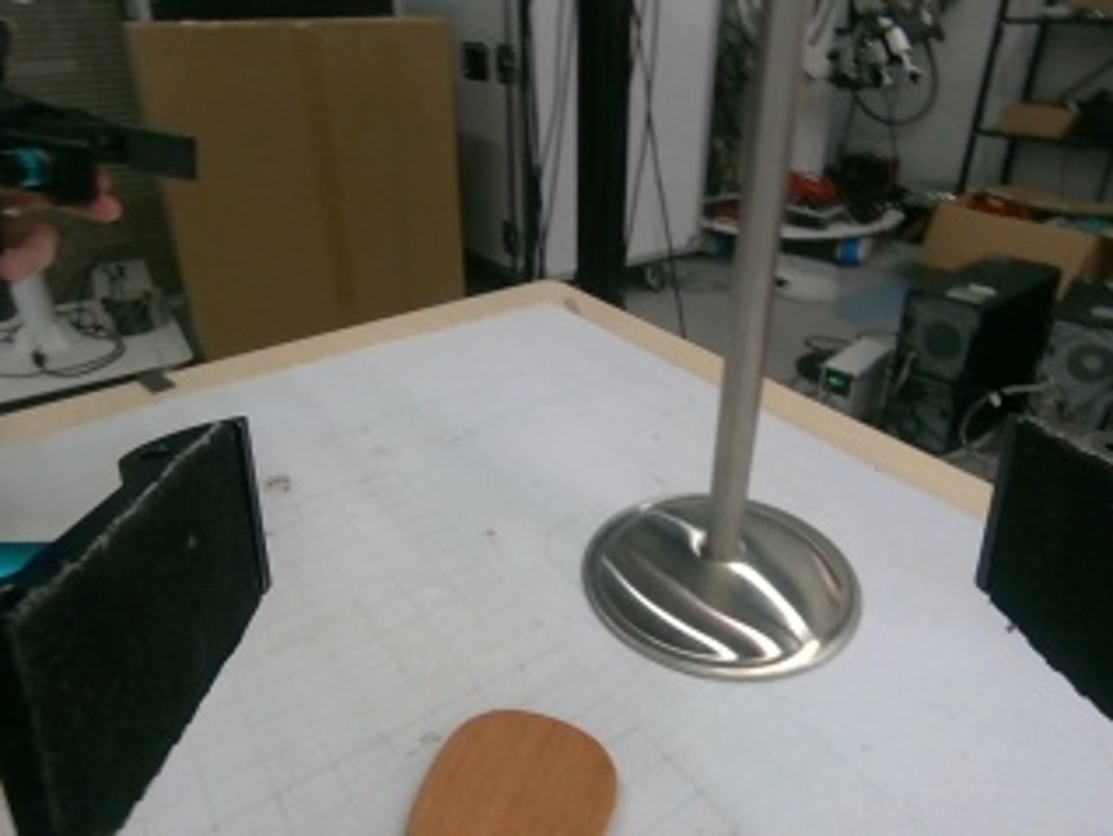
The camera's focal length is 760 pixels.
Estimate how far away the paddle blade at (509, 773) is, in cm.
30.6
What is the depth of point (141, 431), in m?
0.576
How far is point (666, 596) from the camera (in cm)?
39.6
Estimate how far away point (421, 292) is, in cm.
216.6
